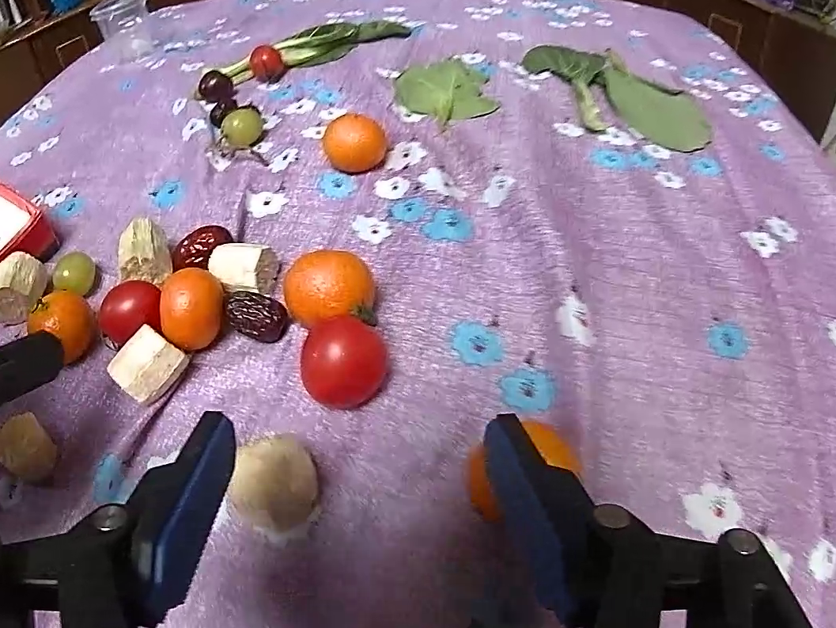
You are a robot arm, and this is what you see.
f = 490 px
Input: Which of these two is further from the camera: the red tomato at (342, 352), the green grape at (241, 127)?
Output: The green grape is further away.
Input: Let me check the distance from the green grape at (241, 127) to the purple flowered cloth at (711, 319).
Output: approx 0.295 metres
Input: How much is the width of the red tomato at (342, 352)?
Output: Around 0.030 metres across.
Input: Find the depth of the orange at (188, 294).
Output: Approximately 0.188 metres.
